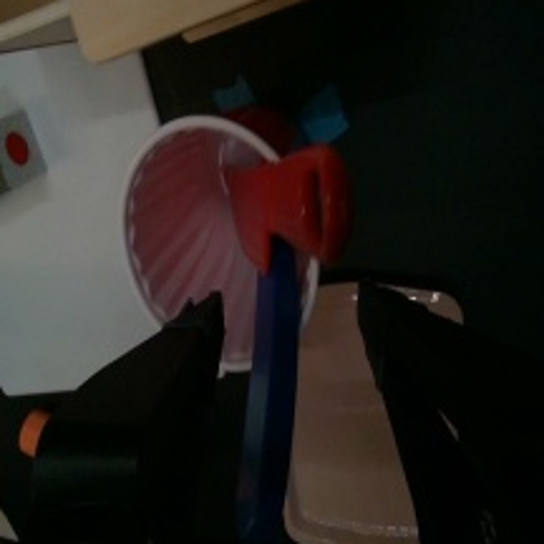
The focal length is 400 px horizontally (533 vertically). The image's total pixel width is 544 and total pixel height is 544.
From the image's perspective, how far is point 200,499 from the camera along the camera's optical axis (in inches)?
17.27

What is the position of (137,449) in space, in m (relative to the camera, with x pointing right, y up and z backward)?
(-0.024, -0.024, -0.071)

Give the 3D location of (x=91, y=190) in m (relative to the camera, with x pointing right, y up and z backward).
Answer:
(-0.151, 0.051, -0.327)

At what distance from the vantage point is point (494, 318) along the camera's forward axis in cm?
28.6

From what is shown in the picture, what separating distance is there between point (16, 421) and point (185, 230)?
36.1cm

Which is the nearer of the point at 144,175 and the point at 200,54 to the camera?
the point at 144,175

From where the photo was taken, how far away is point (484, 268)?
27.5 cm

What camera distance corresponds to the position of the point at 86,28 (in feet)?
0.555

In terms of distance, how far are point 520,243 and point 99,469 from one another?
28.0 centimetres

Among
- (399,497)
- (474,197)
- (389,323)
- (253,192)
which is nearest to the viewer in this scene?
(389,323)

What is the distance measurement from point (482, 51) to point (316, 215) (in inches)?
7.26

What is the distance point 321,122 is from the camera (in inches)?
10.46

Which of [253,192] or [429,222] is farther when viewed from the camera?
[429,222]

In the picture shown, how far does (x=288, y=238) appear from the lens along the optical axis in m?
0.143

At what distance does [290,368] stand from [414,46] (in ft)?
0.548

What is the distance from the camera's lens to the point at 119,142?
30.7cm

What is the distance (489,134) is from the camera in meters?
0.245

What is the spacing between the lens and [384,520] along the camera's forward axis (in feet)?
1.232

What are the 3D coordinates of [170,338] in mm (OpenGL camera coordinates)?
(-27, -13, -106)

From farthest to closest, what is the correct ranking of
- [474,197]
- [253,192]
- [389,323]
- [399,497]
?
[399,497] → [474,197] → [253,192] → [389,323]

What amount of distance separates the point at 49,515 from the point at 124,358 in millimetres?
31

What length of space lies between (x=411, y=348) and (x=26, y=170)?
1.052 ft

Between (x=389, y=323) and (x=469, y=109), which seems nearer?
(x=389, y=323)
